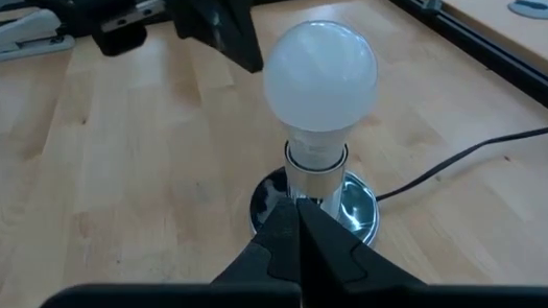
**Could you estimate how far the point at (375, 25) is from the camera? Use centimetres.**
51.9

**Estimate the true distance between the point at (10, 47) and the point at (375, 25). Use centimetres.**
55.4

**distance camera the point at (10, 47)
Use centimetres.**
49.0

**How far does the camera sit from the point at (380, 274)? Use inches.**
2.4

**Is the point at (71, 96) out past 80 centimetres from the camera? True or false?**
False

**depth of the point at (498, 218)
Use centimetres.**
28.3

